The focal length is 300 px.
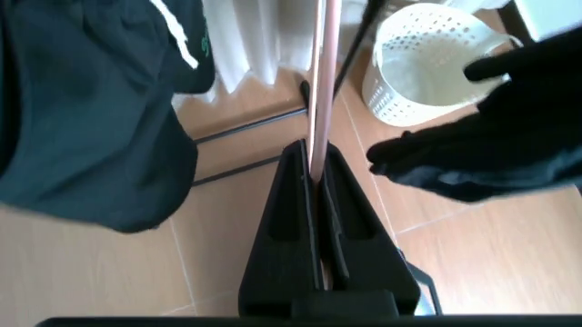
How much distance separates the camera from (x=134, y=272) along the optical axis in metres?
1.153

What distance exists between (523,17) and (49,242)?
2186 millimetres

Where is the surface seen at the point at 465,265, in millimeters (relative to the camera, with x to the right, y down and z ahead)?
(708, 415, 1193)

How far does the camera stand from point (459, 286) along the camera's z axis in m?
1.178

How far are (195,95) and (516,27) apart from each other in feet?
4.790

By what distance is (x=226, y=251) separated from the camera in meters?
1.181

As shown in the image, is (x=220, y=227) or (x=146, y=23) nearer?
(x=146, y=23)

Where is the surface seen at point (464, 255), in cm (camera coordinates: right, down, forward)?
(70.8, 37.6, 120.0)

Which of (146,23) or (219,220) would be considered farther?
(219,220)

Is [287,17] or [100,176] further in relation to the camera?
[287,17]

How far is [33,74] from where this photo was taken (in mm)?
189

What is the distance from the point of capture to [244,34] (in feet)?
3.217

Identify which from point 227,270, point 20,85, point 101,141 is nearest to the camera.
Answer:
point 20,85

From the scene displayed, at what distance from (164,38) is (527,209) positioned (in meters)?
1.492

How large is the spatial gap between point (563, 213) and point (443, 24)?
3.090ft

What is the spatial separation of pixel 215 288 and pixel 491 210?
1.169 meters

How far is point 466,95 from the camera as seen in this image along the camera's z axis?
1.065 m

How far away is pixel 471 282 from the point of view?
3.879 feet

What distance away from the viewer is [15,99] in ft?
0.601

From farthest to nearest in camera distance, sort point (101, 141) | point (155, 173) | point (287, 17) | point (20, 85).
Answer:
point (287, 17) > point (155, 173) > point (101, 141) > point (20, 85)

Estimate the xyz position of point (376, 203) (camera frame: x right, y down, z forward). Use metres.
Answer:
(0.358, 0.163, 1.224)

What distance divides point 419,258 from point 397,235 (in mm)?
125

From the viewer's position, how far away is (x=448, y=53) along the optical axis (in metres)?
1.171
